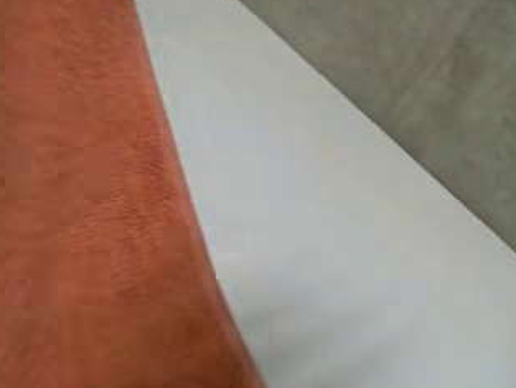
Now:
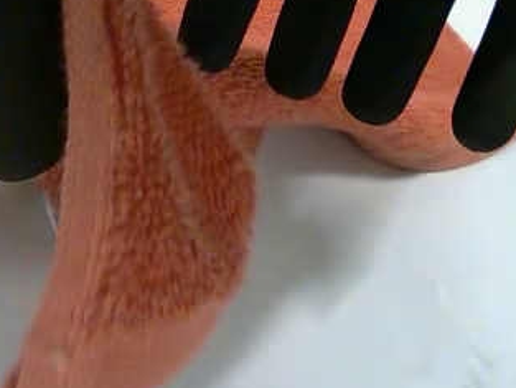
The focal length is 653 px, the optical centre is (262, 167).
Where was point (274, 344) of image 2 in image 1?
out of view
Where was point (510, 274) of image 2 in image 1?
out of view
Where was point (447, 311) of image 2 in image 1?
out of view
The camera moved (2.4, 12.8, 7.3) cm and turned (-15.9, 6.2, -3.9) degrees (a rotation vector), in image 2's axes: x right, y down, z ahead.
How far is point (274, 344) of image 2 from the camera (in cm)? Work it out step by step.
In image 1: out of view, so can't triangulate
Depth by eye: about 17.1 cm
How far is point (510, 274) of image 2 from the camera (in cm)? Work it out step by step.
In image 1: out of view, so can't triangulate
Depth by eye: about 26.5 cm
